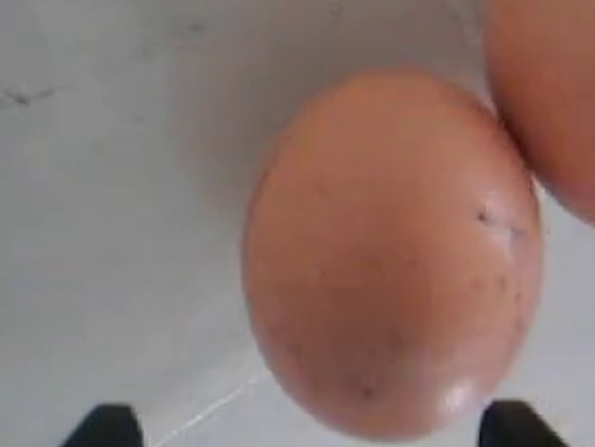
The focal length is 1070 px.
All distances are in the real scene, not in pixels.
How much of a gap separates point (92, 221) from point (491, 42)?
2.66 inches

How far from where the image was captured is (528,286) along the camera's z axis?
0.480 ft

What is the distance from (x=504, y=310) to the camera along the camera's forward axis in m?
0.143

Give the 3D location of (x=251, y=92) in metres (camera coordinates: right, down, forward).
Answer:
(-0.007, -0.020, 0.167)

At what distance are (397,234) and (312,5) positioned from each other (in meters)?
0.044

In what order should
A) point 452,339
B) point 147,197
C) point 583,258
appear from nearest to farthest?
1. point 452,339
2. point 147,197
3. point 583,258

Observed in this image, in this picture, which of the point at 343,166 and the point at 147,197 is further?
the point at 147,197

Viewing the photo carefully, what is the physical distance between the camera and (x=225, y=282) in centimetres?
18.3

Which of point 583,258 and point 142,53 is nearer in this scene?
point 142,53

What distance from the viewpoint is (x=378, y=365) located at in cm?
14.2

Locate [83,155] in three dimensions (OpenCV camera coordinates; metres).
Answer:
(-0.033, -0.010, 0.164)

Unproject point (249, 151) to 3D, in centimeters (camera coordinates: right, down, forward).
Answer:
(-0.8, -1.2, 17.2)

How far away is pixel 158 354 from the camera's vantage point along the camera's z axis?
0.187 meters

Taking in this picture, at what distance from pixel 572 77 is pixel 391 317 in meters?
0.039

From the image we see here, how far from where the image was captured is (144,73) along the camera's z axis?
160mm

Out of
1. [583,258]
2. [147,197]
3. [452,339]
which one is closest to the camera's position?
[452,339]

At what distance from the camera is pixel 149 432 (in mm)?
196

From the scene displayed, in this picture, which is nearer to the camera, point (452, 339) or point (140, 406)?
point (452, 339)

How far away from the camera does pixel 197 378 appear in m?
0.192

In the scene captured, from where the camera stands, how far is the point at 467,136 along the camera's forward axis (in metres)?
0.144

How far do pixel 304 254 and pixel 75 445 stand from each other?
0.045 m

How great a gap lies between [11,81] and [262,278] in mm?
46

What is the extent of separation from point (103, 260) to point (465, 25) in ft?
0.228
